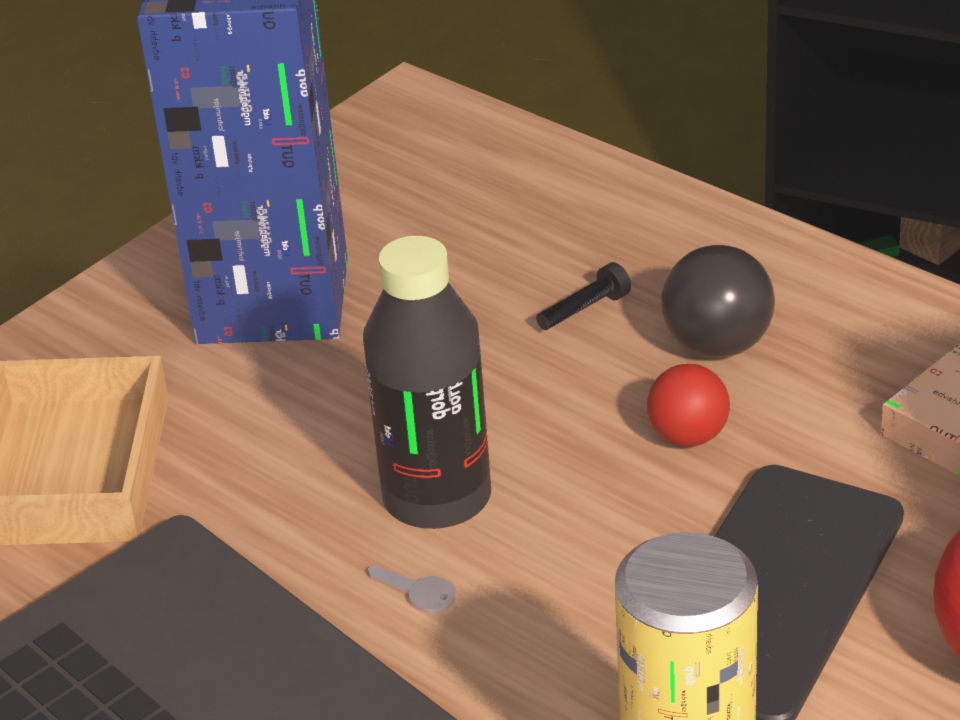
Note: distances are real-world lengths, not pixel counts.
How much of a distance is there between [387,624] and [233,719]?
91mm

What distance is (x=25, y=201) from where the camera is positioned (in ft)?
8.994

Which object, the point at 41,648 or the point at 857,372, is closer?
the point at 41,648

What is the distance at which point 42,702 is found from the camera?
3.270 ft

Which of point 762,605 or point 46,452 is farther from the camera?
point 46,452

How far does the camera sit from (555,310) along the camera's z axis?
118.9cm

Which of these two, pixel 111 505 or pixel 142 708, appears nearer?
pixel 142 708

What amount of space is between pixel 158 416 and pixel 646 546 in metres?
0.355

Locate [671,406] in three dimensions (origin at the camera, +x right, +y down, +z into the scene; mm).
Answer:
(91, 22, 1096)

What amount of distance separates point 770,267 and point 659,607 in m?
0.415

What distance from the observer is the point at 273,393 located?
117.2cm

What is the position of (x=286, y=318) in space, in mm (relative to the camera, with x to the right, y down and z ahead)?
(-100, -21, 1195)

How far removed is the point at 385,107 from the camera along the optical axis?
1.376 metres

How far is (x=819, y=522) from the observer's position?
3.480ft

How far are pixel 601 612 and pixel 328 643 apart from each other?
4.85 inches

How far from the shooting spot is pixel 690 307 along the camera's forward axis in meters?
1.139

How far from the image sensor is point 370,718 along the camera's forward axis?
0.979 meters
